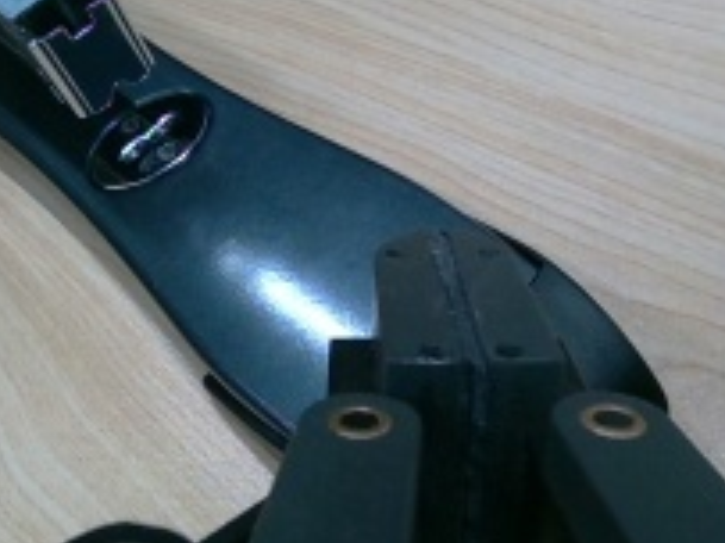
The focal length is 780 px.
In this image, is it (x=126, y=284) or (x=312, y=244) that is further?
(x=126, y=284)

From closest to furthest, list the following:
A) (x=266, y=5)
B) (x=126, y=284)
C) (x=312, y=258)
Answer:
1. (x=312, y=258)
2. (x=126, y=284)
3. (x=266, y=5)

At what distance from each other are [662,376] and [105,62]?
11.5 centimetres

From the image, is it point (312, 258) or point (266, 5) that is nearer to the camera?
point (312, 258)

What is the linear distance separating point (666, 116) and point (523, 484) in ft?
0.329

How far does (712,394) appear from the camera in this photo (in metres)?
0.117

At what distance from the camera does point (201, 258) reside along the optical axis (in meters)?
0.138

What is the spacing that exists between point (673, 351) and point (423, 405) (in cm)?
6.3

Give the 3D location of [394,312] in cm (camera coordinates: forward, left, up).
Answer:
(8.5, -0.3, -0.4)

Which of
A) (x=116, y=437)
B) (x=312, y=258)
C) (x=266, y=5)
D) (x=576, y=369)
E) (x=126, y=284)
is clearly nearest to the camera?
(x=576, y=369)

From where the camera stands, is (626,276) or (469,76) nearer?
(626,276)

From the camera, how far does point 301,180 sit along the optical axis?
143 mm

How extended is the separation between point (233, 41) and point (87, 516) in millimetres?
124

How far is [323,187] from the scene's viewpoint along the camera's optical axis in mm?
137

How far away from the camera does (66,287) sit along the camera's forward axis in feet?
0.529

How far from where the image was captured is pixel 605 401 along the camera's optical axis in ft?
0.238

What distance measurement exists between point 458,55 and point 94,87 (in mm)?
80

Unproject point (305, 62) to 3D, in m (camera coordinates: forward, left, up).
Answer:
(0.188, 0.014, 0.051)

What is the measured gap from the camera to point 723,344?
0.396ft

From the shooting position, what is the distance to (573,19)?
0.573ft

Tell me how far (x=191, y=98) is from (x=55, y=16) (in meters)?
0.030

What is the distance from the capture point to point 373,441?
67 mm

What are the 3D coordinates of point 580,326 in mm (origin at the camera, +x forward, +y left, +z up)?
(96, -27, -7)
